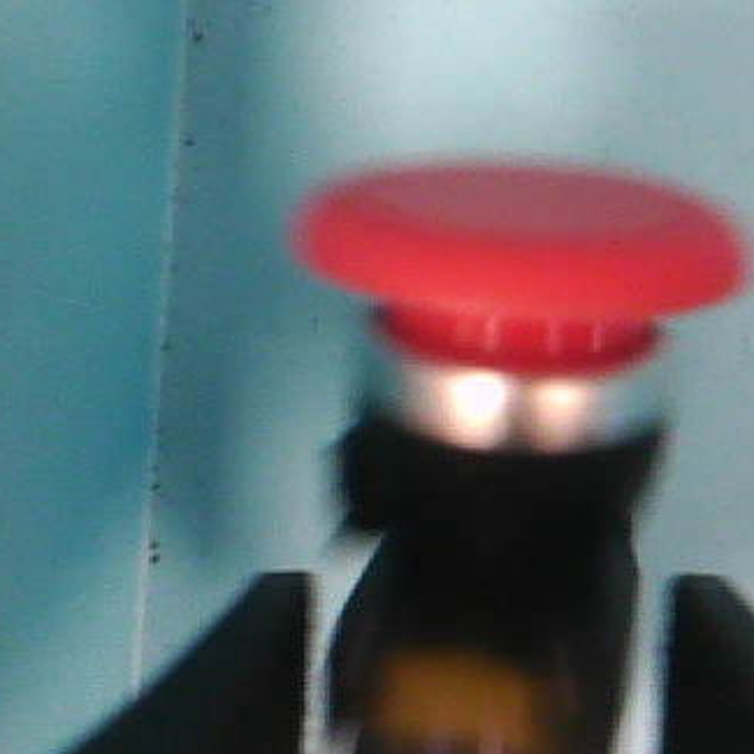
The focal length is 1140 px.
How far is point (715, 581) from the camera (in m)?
0.114
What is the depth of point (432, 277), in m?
0.141
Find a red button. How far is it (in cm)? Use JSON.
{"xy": [518, 247], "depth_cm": 14.3}
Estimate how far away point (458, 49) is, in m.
0.172
